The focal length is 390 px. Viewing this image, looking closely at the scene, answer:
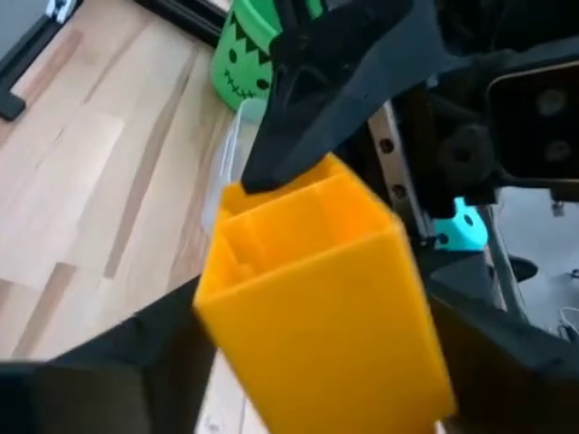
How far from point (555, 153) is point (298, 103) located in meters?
0.101

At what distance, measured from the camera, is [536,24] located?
17.7 centimetres

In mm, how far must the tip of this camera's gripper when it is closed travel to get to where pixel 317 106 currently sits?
50

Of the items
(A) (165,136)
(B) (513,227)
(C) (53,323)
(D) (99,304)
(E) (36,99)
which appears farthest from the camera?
(B) (513,227)

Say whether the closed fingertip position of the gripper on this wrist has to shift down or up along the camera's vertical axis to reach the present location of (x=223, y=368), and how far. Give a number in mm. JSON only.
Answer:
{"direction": "down", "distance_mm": 111}

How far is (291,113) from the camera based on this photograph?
0.382ft

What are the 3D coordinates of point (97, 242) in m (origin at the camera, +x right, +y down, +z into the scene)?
(-0.164, 0.022, 0.326)

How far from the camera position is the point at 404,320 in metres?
0.067

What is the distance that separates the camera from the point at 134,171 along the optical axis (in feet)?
1.257

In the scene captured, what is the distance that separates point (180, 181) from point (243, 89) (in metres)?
0.143

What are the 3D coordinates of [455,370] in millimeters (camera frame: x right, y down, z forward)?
(33, 31, 80)

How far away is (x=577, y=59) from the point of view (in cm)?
13.4

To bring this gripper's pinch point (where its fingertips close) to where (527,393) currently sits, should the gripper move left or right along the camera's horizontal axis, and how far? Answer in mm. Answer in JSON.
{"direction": "right", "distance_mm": 30}

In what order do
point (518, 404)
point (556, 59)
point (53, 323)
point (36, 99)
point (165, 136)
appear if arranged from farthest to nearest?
point (165, 136), point (36, 99), point (53, 323), point (556, 59), point (518, 404)

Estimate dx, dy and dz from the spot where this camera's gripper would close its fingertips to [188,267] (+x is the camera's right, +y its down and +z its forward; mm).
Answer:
(-101, 28, 254)

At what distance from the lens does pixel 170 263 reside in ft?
1.164

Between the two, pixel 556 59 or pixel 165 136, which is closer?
pixel 556 59

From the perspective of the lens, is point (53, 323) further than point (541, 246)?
No

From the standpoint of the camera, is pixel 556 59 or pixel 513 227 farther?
pixel 513 227

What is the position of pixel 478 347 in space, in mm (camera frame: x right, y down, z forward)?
(34, 24, 72)

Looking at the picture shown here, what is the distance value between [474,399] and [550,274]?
3546 mm

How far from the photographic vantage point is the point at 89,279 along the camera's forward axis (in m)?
0.308

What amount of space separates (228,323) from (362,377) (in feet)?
0.087

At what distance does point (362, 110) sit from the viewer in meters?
0.113

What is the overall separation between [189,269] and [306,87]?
0.876ft

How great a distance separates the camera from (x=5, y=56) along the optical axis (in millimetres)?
365

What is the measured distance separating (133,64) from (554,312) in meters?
3.153
